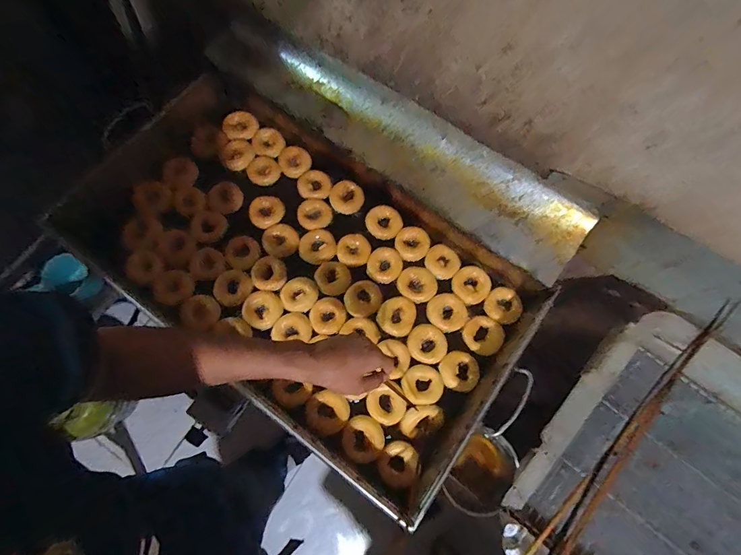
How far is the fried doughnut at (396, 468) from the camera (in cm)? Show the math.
Edge pixels: (398, 440), (398, 489)
Actual size: about 8.8 cm
Size in the image = 489 - 440 = 49 px
Focal length: about 390 px
Distance = focal length * actual size / size in the image = 390 * 8.8 / 49 = 70.0 cm
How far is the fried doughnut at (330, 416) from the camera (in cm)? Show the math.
Edge pixels: (326, 390), (326, 436)
Actual size: about 8.5 cm
Size in the image = 436 - 390 = 46 px
Distance = focal length * actual size / size in the image = 390 * 8.5 / 46 = 72.1 cm
